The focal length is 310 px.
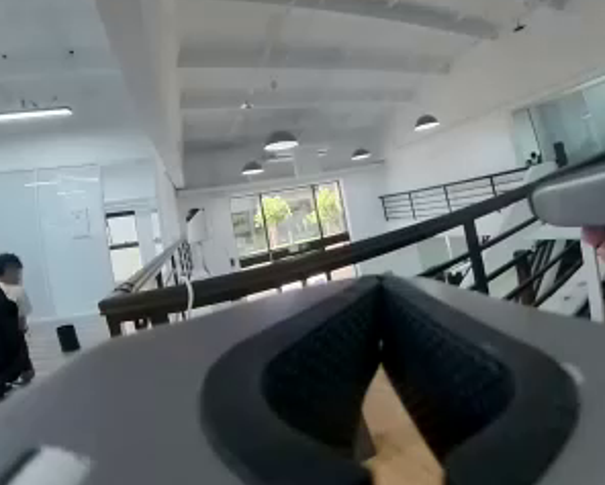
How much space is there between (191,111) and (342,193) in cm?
313.3

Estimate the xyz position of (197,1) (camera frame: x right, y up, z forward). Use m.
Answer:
(-1.274, 2.407, 2.618)

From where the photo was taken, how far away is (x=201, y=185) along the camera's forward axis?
630.0cm

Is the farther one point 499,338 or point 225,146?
point 225,146

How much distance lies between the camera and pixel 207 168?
6.33 m

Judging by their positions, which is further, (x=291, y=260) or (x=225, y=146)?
(x=225, y=146)

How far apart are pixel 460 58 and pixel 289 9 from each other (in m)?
3.66

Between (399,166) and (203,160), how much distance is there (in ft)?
13.24

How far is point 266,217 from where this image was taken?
625.1cm

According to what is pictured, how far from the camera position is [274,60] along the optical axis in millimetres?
3879

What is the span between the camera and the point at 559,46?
2.93 m

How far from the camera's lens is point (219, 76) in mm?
4169

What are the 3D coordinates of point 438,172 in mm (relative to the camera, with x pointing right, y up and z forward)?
(2654, 1268, 5590)

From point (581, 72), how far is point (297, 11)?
168.05 inches

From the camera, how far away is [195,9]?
2.75 m

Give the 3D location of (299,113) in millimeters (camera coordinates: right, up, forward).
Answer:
(-130, 2439, 5651)

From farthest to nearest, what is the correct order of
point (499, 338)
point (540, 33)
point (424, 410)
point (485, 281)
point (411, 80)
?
1. point (411, 80)
2. point (540, 33)
3. point (485, 281)
4. point (424, 410)
5. point (499, 338)

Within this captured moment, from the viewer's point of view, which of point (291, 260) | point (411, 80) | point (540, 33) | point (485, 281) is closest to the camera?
point (291, 260)

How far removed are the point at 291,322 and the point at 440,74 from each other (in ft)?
20.69

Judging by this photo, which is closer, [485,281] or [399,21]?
[485,281]

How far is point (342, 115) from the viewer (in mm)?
5935

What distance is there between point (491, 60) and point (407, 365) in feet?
19.24

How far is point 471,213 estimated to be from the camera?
1.34 meters
